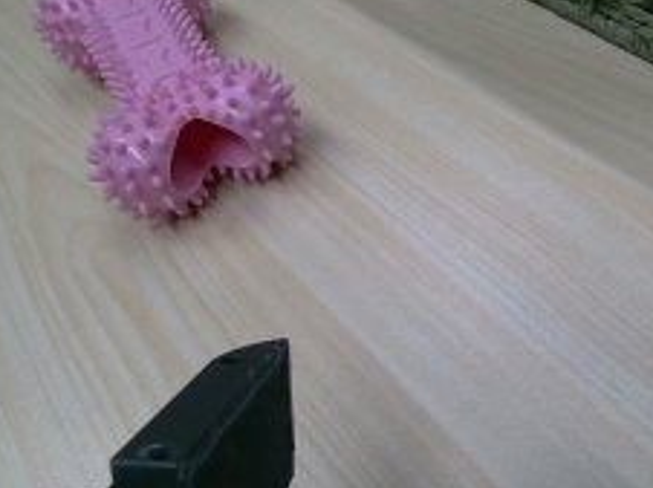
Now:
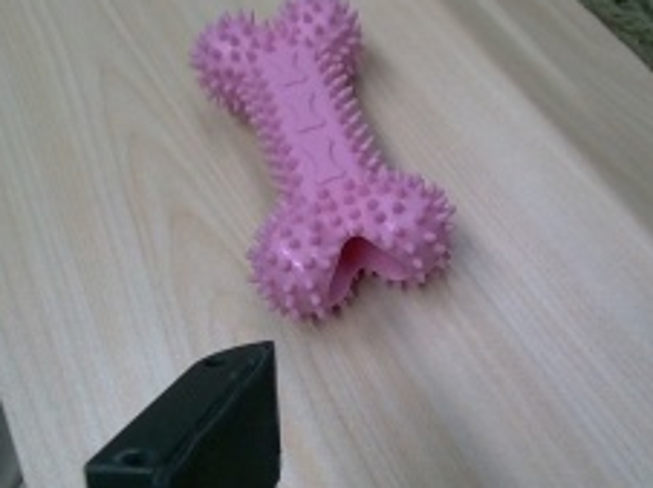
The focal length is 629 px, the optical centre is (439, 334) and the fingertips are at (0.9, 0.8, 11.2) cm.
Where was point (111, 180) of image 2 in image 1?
out of view
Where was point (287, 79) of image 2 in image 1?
[123, 12]
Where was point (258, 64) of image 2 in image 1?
[95, 8]
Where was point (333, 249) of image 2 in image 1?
[168, 128]
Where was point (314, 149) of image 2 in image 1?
[149, 58]
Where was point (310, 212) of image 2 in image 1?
[144, 103]
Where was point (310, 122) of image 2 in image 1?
[145, 39]
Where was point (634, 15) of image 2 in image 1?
out of view
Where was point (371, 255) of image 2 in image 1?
[217, 145]
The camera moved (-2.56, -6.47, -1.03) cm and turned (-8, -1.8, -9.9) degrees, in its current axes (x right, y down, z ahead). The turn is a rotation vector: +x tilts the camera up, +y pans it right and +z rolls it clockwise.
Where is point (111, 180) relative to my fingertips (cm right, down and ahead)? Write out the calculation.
In image 1: out of view, so can't triangulate
Depth by eye: about 21.7 cm
Right of the camera = (x - centre x) * depth / focal length = (111 - 439) * 21.7 / 629 = -11.3 cm
Down from the camera = (y - centre y) * depth / focal length = (180 - 334) * 21.7 / 629 = -5.3 cm
Offset = (right, down, depth) - fingertips = (-11.3, -5.3, 21.7) - (0.9, 0.8, 11.2) = (-12.2, -6.1, 10.5) cm
If I closed now, would that point be between the fingertips? no
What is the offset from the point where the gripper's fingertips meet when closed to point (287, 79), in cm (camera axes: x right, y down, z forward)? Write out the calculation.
In image 1: (123, 12)
Lens distortion: small
Without the rotation = (123, 12) rotated by (8, 1.8, 9.9) degrees = (191, -156)
Disparity in y = -156 - 79 = -235 px
Pixels from centre = -156 - 334 = -490 px
Depth = (focal length * move down - pixels from centre * move ahead) / disparity = (629 * (-6.47) - (-490) * (-1.03)) / (-235) = (-4069.63 - 504.7) / (-235) = -4574.33 / (-235) = 19.5 cm
Right of the camera = (x - centre x) * depth / focal length = (287 - 439) * 19.5 / 629 = -4.7 cm
Down from the camera = (y - centre y) * depth / focal length = (79 - 334) * 19.5 / 629 = -7.9 cm
Offset = (right, down, depth) - fingertips = (-4.7, -7.9, 19.5) - (0.9, 0.8, 11.2) = (-5.6, -8.7, 8.3) cm
If I closed now, would that point be between the fingertips? no
